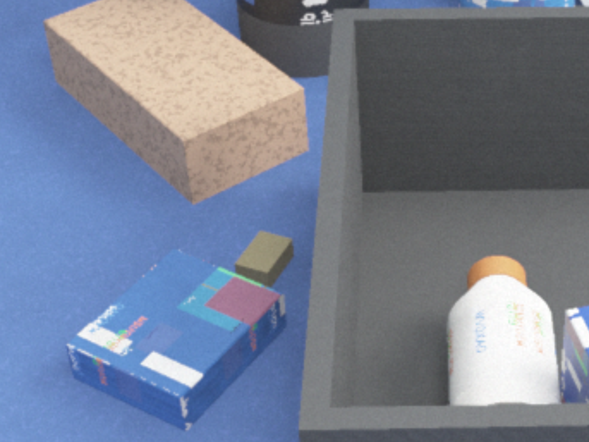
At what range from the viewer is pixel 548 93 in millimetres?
754

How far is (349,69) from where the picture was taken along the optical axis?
0.696m

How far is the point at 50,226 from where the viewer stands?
808 mm

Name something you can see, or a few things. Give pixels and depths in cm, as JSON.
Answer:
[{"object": "box", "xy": [177, 88], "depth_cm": 82.4}, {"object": "block", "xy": [265, 258], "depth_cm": 75.3}]

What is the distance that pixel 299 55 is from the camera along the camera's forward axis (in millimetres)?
899

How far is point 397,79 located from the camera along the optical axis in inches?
29.74

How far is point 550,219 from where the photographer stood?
2.546ft

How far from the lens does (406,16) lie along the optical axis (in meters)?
0.733

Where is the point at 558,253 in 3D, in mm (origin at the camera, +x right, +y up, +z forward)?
(146, -18, 753)

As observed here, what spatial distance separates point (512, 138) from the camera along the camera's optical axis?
77.5 cm
